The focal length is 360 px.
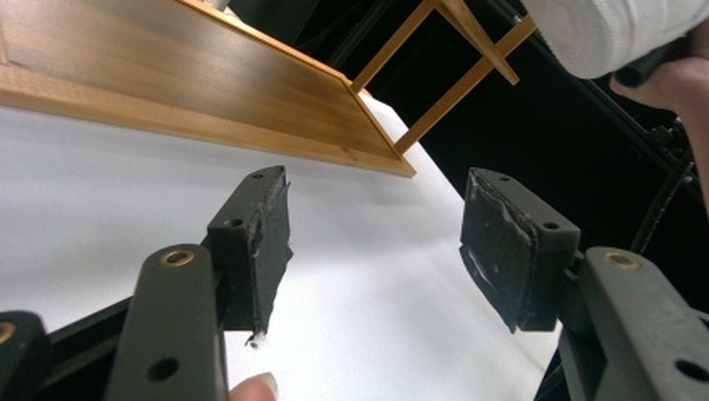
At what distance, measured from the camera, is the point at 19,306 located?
0.438 feet

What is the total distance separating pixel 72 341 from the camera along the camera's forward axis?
6.3 cm

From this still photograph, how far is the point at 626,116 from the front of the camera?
105.2 centimetres

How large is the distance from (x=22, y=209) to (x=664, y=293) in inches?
8.53

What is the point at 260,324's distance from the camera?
0.085m

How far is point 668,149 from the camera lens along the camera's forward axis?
3.283 ft

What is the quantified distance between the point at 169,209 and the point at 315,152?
0.566ft

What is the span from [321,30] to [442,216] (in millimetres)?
1590

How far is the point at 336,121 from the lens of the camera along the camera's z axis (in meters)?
0.470

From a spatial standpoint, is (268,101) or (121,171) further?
(268,101)

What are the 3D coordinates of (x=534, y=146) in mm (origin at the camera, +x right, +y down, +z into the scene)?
(584, -178, 1177)

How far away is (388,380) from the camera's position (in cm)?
24.0

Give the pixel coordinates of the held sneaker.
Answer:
[602, 32]

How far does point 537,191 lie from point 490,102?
34.4 centimetres

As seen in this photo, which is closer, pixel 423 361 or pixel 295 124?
pixel 423 361

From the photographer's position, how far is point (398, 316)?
0.961ft

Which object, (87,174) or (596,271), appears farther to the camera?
(87,174)

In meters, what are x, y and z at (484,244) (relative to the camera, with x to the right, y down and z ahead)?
(0.036, 0.012, 0.101)
